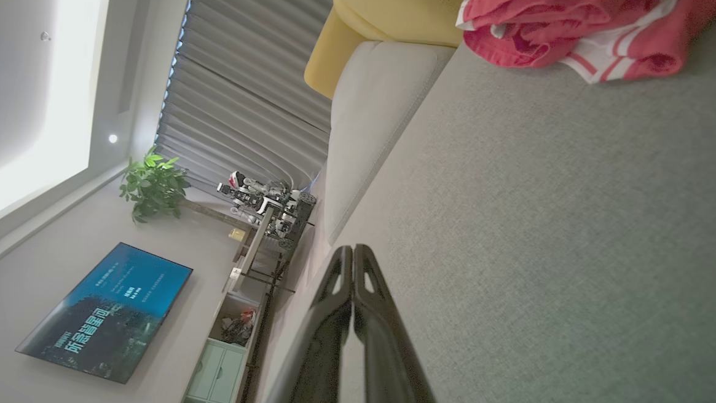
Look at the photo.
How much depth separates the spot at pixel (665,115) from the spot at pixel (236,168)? 154.1 in
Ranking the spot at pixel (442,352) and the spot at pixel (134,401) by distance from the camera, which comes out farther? the spot at pixel (134,401)
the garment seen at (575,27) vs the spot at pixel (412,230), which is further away the spot at pixel (412,230)
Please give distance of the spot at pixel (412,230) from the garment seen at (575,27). 7.7 in
